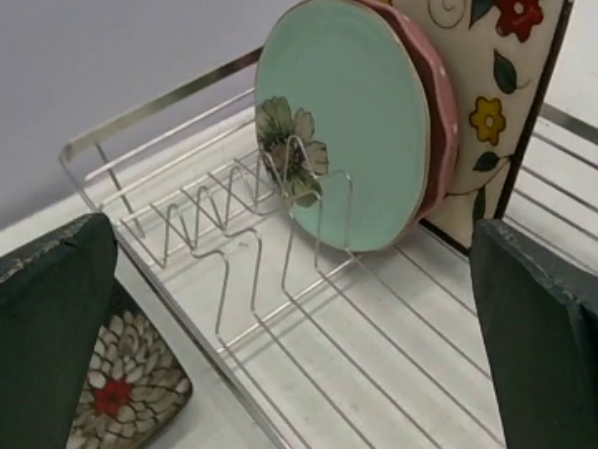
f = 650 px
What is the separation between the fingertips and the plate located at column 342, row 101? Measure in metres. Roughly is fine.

0.36 m

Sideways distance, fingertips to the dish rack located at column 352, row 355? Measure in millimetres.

Right by 34 mm

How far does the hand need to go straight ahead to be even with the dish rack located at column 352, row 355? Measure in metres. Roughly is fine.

0.11 m

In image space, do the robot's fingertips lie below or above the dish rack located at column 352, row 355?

Above

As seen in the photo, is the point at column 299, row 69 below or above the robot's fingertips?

Above

